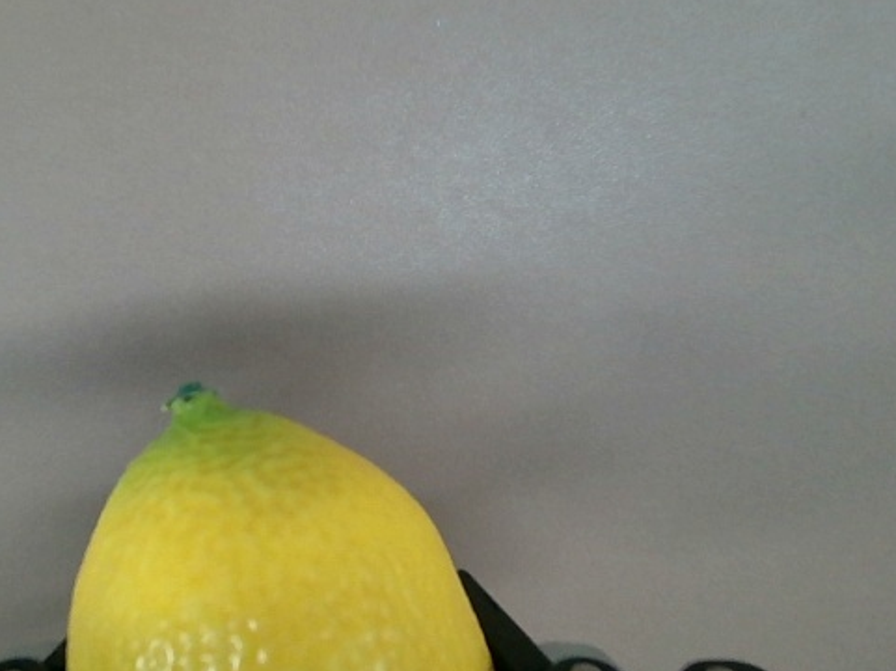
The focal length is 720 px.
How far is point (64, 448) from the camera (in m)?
0.257
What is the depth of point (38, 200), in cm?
24.9
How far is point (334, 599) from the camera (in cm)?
9.3
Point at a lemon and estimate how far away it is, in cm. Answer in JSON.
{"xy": [272, 617], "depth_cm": 9.0}
